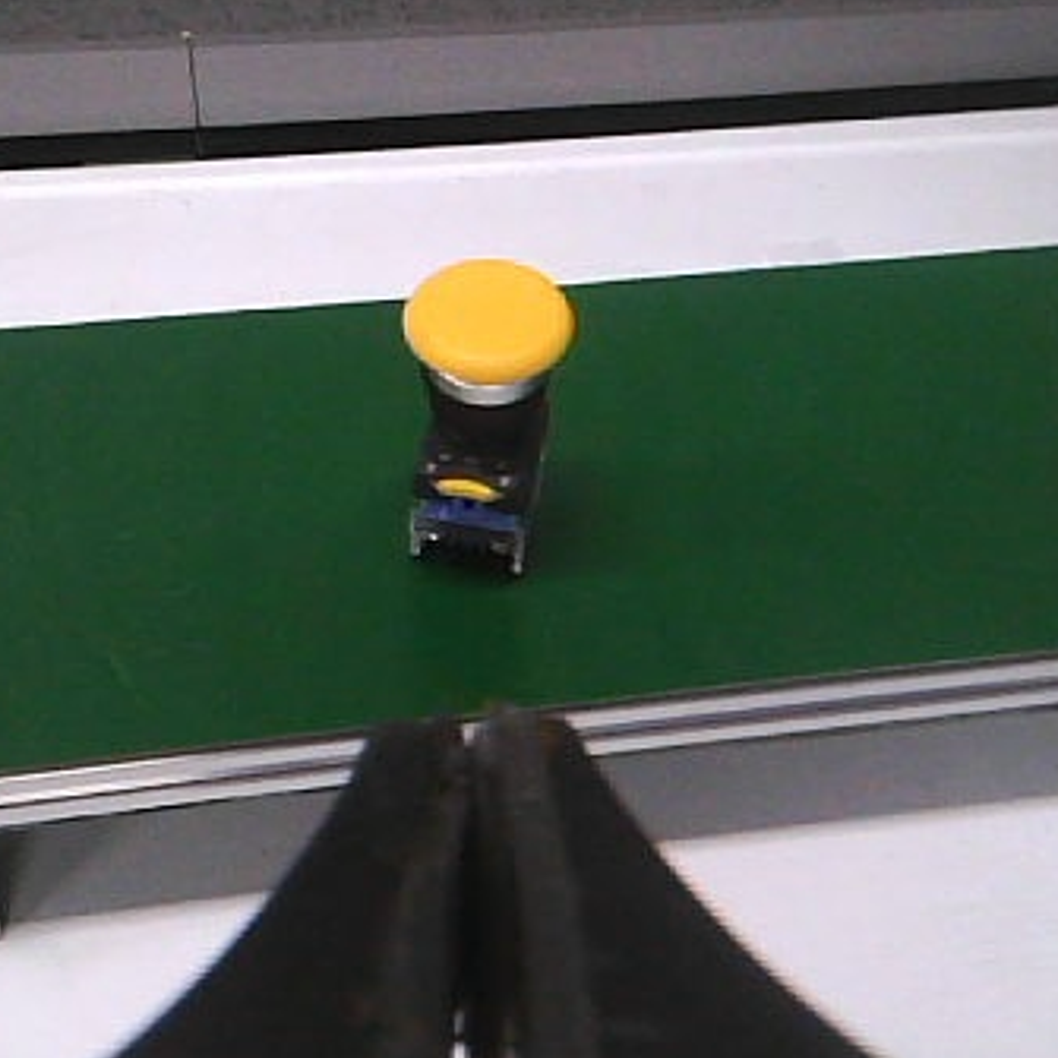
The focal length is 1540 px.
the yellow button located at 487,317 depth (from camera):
33 cm
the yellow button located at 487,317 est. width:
4 cm
